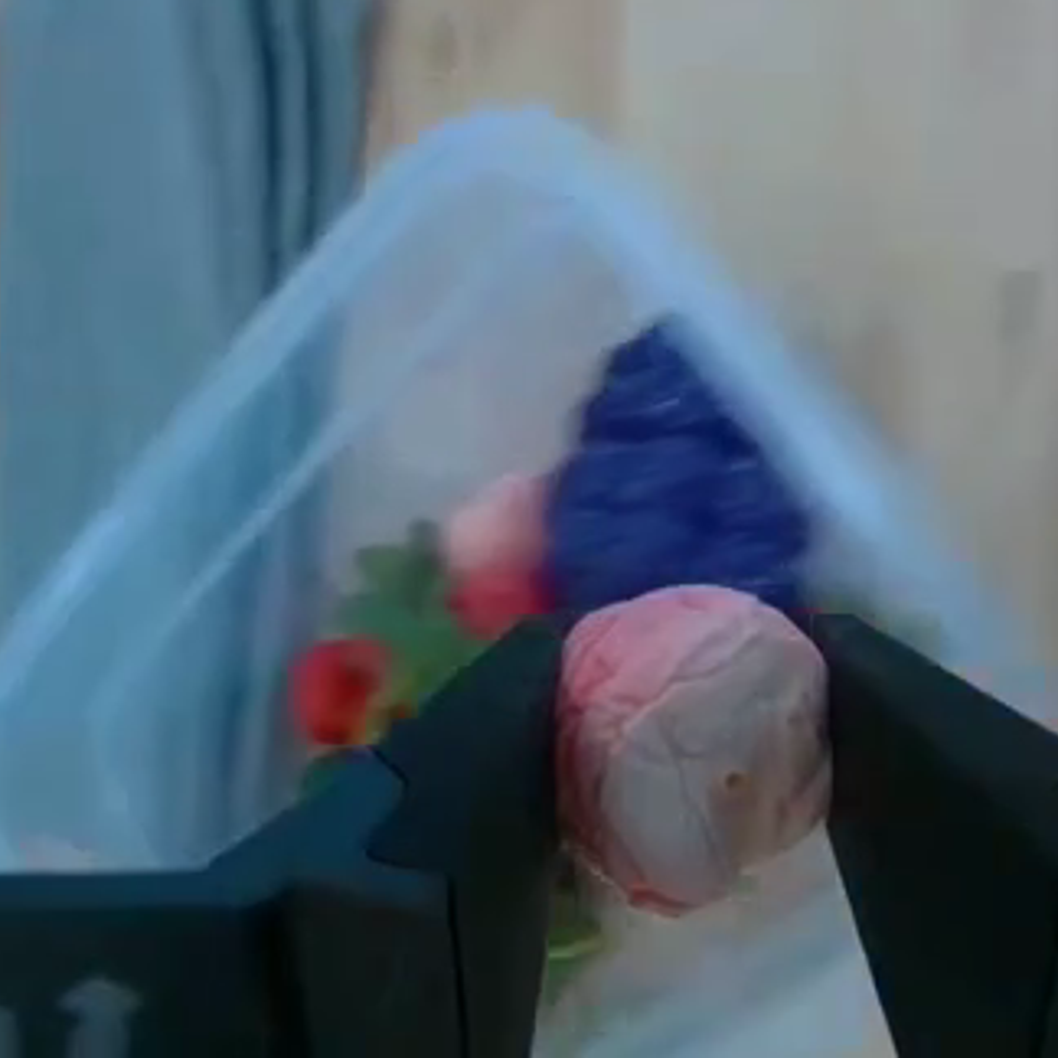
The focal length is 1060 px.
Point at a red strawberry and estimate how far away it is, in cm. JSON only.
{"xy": [337, 671], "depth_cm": 22.4}
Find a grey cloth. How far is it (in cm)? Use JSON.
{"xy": [177, 60], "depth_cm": 26.0}
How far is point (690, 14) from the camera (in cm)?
21.6
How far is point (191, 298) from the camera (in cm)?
26.7
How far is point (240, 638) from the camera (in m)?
0.256
